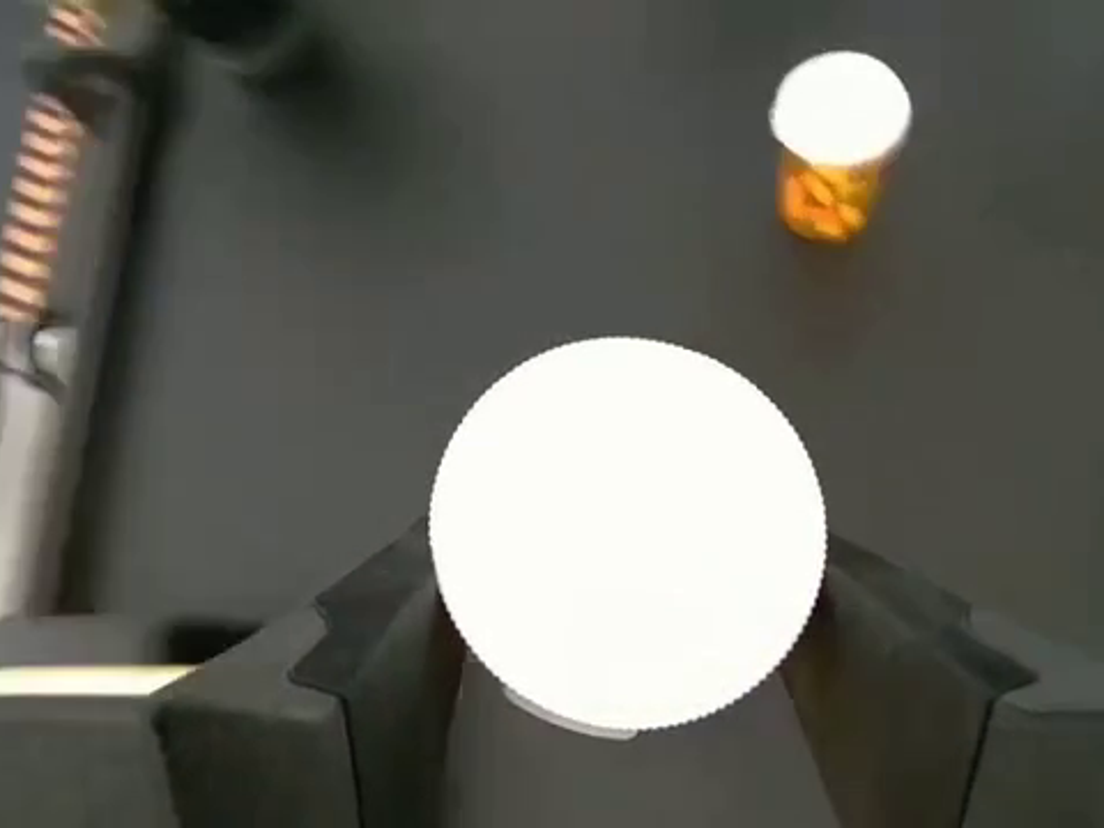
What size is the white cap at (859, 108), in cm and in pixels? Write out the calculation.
True size ≈ 4.9 cm
Edge pixels: (773, 108), (909, 108)
Size in the image = 909 - 773 = 136 px
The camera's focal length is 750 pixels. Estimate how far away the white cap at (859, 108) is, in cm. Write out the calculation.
Distance = focal length * true size / size in the image = 750 * 4.9 / 136 = 27.0 cm
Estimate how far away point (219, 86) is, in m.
0.46
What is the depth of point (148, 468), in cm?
38.3
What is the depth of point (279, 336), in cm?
38.9
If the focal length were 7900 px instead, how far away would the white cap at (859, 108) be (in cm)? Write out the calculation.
Distance = focal length * true size / size in the image = 7900 * 4.9 / 136 = 284.6 cm
